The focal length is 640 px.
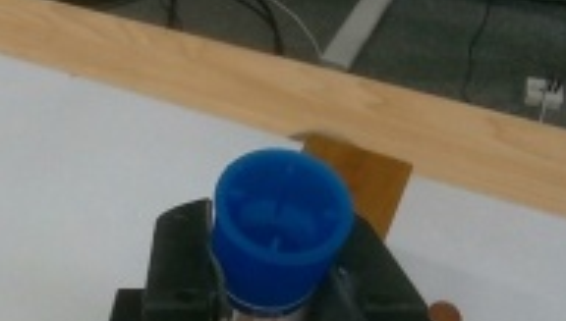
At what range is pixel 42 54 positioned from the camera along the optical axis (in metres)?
0.43

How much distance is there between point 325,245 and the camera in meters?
0.09

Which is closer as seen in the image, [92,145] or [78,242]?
[78,242]

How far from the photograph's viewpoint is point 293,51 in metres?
1.55

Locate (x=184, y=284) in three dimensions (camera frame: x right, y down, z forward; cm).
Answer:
(-1.2, 1.5, 7.9)

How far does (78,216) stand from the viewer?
0.29 metres

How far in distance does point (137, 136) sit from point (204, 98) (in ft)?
0.24

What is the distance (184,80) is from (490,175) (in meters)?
0.19

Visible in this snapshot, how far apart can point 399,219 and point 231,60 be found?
178mm

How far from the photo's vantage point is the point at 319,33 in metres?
1.62

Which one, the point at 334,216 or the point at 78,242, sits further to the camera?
the point at 78,242

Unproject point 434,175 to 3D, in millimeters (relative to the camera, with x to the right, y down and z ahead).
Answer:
(82, 9, 367)

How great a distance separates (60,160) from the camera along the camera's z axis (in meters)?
0.32

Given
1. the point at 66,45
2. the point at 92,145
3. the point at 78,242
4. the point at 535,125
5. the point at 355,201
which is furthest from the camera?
the point at 66,45

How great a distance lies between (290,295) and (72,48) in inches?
15.15

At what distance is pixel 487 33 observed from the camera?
1.64 meters

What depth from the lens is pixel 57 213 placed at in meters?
0.30

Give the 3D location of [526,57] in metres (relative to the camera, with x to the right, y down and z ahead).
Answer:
(0.547, -0.231, 1.584)

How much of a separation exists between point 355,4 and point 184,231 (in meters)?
1.69

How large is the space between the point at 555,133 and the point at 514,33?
4.381 feet

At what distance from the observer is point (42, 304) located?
0.845 feet

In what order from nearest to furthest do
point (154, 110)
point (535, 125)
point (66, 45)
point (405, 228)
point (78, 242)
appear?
point (78, 242) < point (405, 228) < point (154, 110) < point (535, 125) < point (66, 45)

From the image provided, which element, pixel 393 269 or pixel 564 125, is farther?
pixel 564 125
